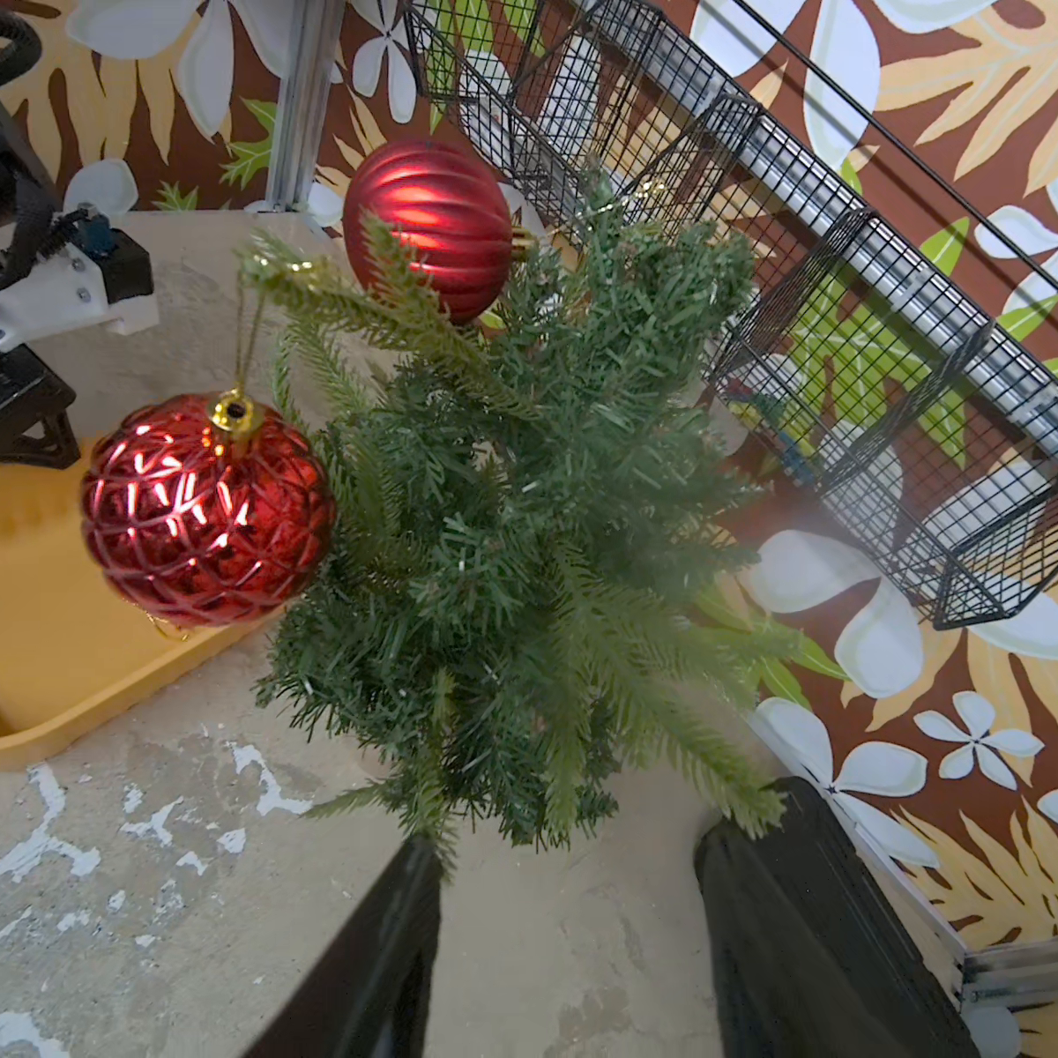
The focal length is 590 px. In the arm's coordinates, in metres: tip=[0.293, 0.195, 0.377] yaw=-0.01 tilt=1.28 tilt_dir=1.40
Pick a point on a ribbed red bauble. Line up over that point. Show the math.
Ribbed red bauble: pixel (431, 224)
Where the gripper would land: below the image
Offset right in the image ≈ -0.056 m
Offset up in the image ≈ 0.161 m
Image right, in the arm's axes = (cos(yaw), sin(yaw)) = (cos(-0.01), sin(-0.01)) = (1.000, -0.010)
Image up, in the arm's axes = (-sin(yaw), cos(yaw)) = (0.010, 1.000)
Move = offset right × image right + offset up × image up = -0.056 × (1.000, -0.010) + 0.161 × (0.010, 1.000) = (-0.054, 0.162) m
Target = tip + move = (0.293, 0.195) + (-0.054, 0.162) = (0.239, 0.357) m
Length of the move = √((-0.054)² + 0.162²) = 0.171 m
Lined up already (within 0.02 m)? 0.171 ≥ 0.02, so no
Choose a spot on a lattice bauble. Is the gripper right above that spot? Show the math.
Lattice bauble: pixel (205, 512)
Where the gripper would land: below the image
Offset right in the image ≈ -0.079 m
Offset up in the image ≈ 0.064 m
Image right, in the arm's axes = (cos(yaw), sin(yaw)) = (cos(-0.01), sin(-0.01)) = (1.000, -0.010)
Image up, in the arm's axes = (-sin(yaw), cos(yaw)) = (0.010, 1.000)
Move = offset right × image right + offset up × image up = -0.079 × (1.000, -0.010) + 0.064 × (0.010, 1.000) = (-0.078, 0.065) m
Target = tip + move = (0.293, 0.195) + (-0.078, 0.065) = (0.215, 0.260) m
Length of the move = √((-0.078)² + 0.065²) = 0.102 m
Lined up (within 0.02 m)? 0.102 ≥ 0.02, so no
